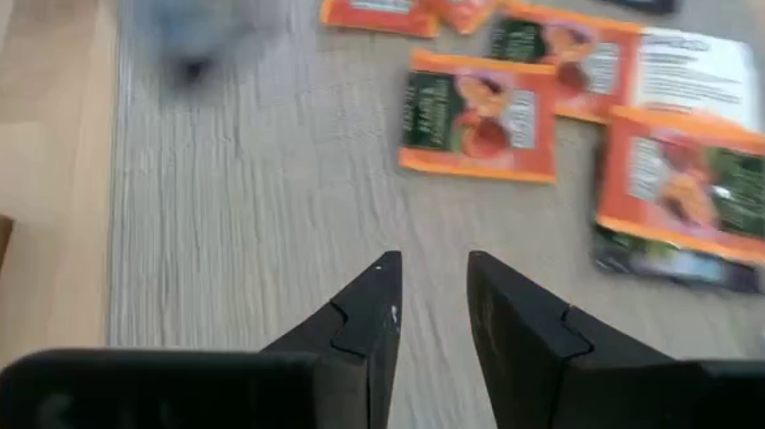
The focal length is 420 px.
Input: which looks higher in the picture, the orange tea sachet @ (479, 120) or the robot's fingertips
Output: The orange tea sachet @ (479, 120)
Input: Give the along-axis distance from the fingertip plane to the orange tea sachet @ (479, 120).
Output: 10.8 cm
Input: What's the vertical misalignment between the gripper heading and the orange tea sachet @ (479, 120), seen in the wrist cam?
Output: Up 2.1 cm
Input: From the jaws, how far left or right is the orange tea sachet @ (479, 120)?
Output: Right 3.2 cm
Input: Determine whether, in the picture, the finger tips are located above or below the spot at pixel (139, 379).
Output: Above
